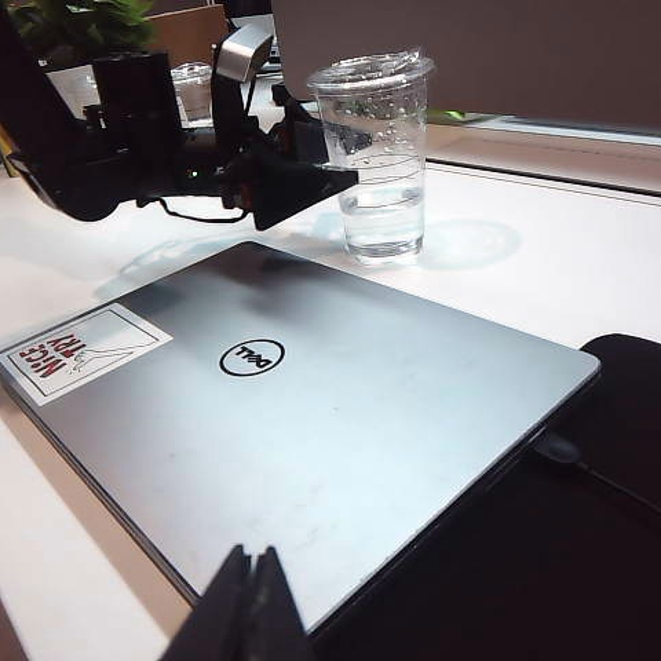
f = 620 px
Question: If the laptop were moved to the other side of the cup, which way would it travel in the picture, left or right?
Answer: Right

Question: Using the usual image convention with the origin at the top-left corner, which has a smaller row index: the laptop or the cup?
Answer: The cup

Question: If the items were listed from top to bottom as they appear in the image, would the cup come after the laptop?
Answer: No

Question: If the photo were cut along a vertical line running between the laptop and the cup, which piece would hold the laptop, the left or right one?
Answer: Left

